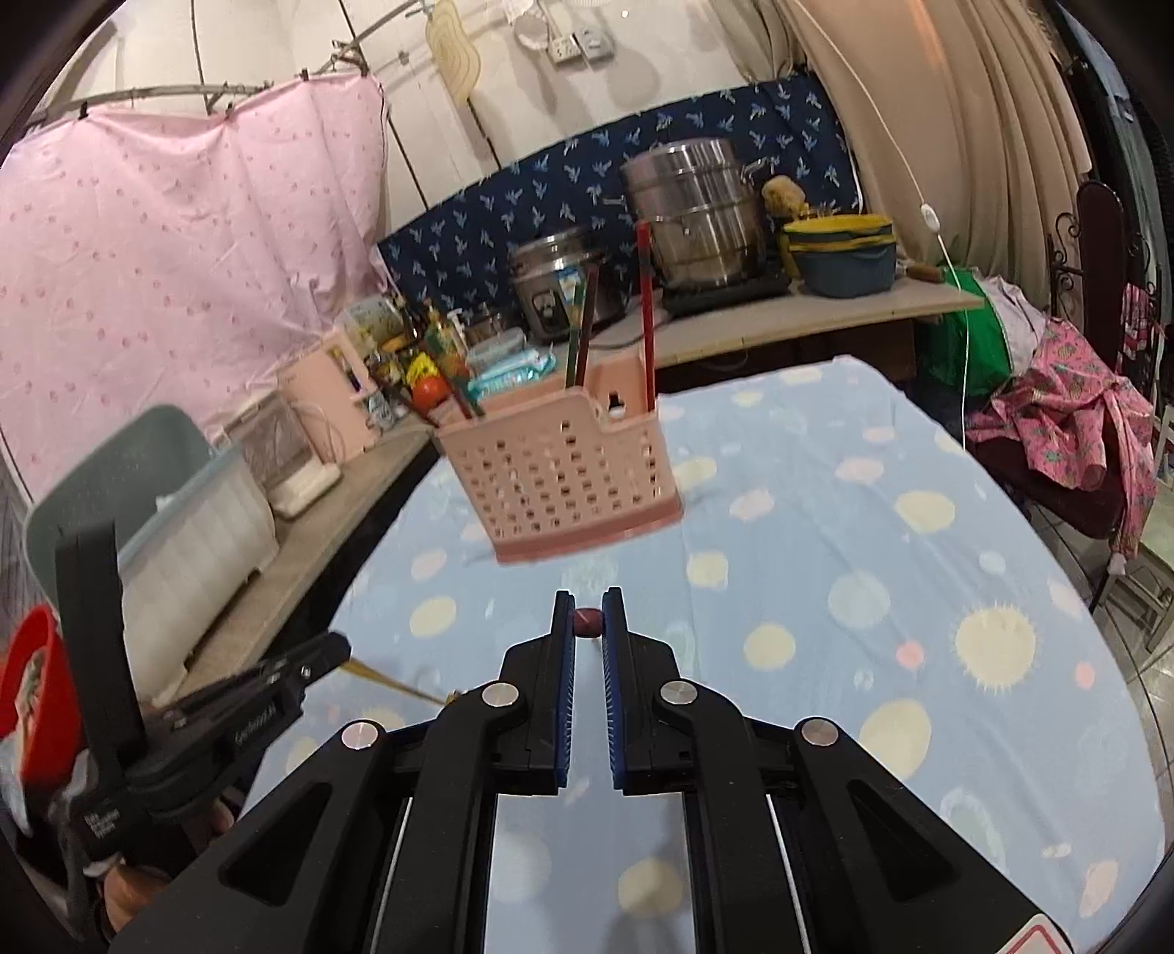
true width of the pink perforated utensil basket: 17.9 centimeters
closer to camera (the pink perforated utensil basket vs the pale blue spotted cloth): The pale blue spotted cloth
